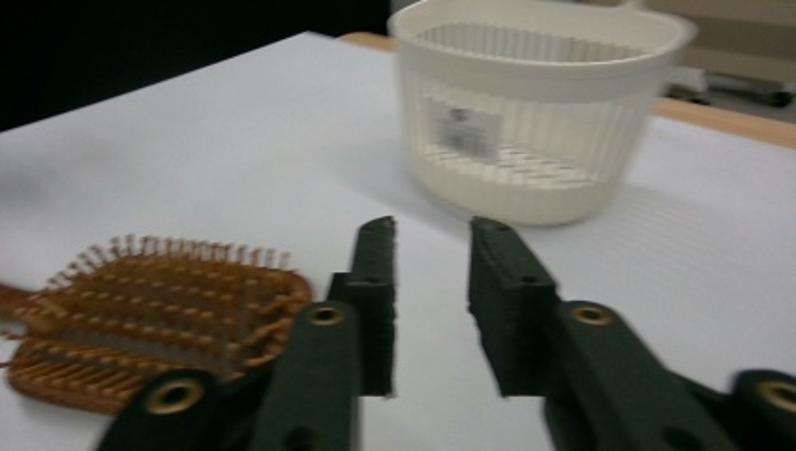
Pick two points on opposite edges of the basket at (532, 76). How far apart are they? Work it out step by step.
Physical size ≈ 13.2 cm
Edge pixels: (404, 112), (648, 112)
Apparent size = 648 - 404 = 244 px
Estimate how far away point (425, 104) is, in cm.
23.1
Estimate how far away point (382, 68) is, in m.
0.47
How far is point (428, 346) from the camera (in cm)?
18.9
